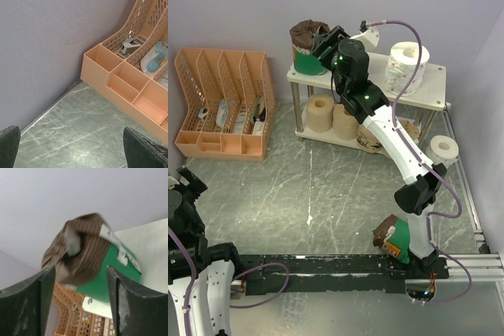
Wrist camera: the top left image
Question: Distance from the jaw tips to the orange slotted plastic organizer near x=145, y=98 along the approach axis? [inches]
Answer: Something like 10.3 inches.

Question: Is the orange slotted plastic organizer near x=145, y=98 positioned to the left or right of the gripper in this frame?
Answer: right

